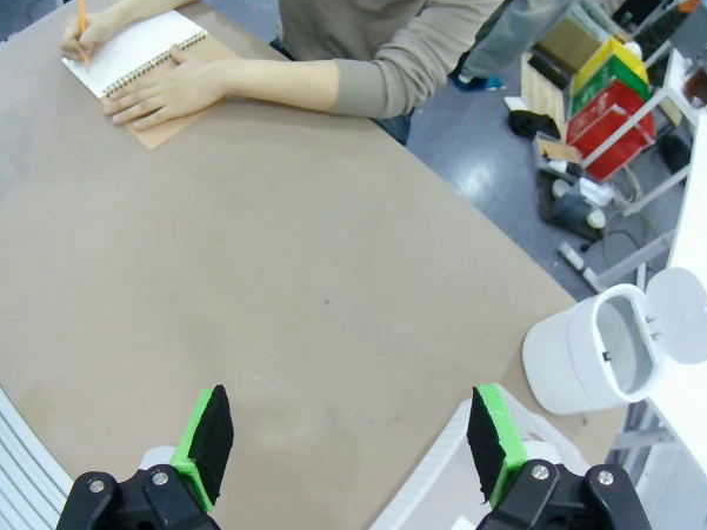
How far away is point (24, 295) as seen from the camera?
39.5 centimetres

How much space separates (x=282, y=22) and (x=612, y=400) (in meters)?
0.86

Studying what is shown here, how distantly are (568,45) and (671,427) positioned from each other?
2.52m

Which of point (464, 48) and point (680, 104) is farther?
point (680, 104)

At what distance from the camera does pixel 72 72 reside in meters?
0.52

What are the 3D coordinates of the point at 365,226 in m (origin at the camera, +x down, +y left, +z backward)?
(-0.048, -0.015, -0.533)

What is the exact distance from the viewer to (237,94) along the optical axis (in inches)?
21.07

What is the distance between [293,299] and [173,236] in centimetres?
15.9

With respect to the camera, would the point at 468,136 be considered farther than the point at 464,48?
Yes

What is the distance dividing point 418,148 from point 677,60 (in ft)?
4.80

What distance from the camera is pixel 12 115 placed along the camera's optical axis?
470 millimetres

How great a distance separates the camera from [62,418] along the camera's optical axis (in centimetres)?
36.2

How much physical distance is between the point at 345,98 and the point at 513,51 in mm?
1640

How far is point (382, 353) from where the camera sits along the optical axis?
477 mm

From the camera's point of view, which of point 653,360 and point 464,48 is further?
point 464,48

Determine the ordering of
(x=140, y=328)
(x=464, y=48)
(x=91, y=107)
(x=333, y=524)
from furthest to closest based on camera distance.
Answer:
(x=464, y=48) → (x=91, y=107) → (x=140, y=328) → (x=333, y=524)

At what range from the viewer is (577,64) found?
2.29 metres

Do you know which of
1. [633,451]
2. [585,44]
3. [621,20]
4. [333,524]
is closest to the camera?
[333,524]

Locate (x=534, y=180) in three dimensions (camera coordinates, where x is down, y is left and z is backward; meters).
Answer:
(-0.404, -0.853, -1.875)

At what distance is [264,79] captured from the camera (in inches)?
20.62

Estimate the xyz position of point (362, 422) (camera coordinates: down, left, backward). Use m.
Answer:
(0.170, -0.010, -0.442)

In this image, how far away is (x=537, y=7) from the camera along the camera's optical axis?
4.915ft

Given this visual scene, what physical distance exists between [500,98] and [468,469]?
206.0cm
